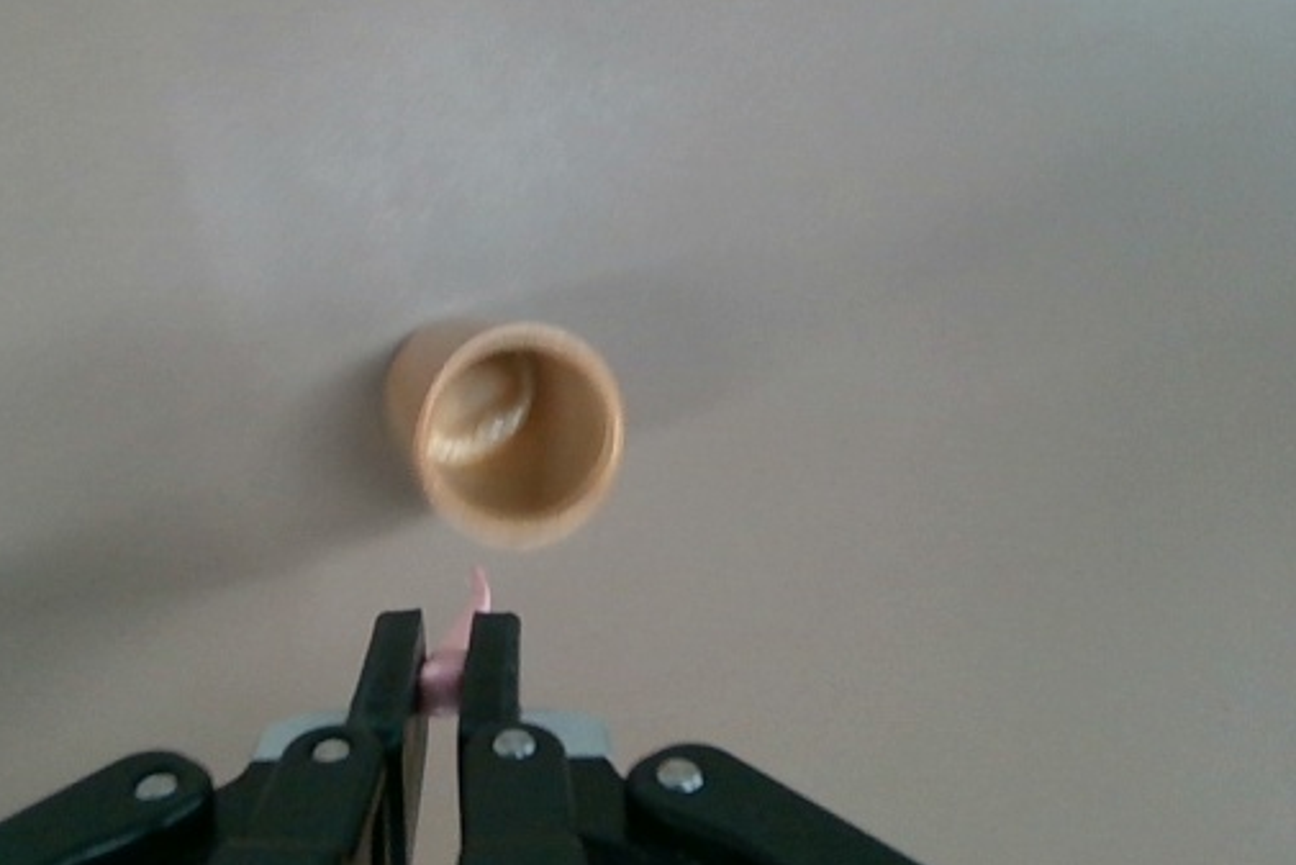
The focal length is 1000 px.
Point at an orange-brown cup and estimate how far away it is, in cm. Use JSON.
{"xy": [509, 414], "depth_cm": 49.1}
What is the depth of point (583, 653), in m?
0.52
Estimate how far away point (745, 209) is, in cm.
52.9
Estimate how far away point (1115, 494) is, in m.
0.59
